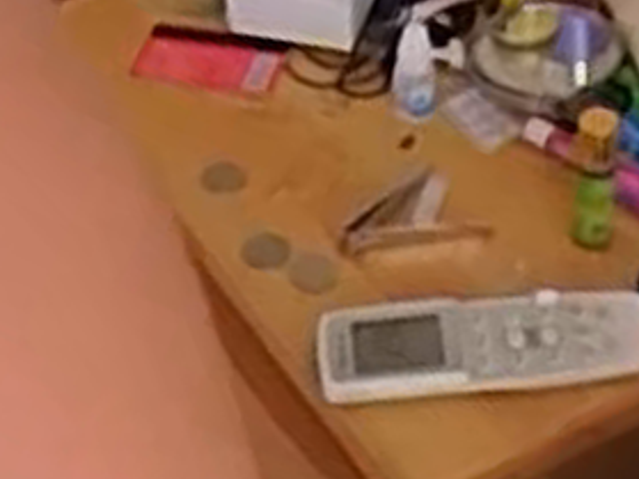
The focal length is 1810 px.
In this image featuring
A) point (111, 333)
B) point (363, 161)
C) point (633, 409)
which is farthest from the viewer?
point (363, 161)

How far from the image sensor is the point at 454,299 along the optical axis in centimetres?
89.5

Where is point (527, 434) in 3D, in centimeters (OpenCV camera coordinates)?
(9.5, 8.9, 84.9)

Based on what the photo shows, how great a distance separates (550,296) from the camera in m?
0.87

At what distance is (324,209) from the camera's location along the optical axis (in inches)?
38.11

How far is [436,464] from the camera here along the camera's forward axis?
33.22 inches

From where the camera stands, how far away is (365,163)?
0.98 meters

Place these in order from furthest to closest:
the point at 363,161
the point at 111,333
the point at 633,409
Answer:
the point at 363,161 → the point at 633,409 → the point at 111,333

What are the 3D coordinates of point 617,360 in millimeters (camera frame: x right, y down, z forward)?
(138, 56, 857)

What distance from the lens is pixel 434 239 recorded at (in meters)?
0.93

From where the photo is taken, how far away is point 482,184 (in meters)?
0.95

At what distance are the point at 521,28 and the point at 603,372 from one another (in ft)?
0.85

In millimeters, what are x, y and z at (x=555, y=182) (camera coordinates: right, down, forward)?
(122, -30, 945)

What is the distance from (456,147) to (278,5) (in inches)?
5.62

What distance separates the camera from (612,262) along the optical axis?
91.6 cm

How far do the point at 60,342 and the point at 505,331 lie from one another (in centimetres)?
51.5

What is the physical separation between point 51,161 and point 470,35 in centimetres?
67.9

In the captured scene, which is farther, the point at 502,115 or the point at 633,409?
the point at 502,115

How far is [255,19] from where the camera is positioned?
1.05 meters

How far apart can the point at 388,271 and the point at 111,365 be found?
556 millimetres

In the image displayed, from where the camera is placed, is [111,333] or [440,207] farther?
[440,207]

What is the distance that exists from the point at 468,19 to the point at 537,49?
4.3cm
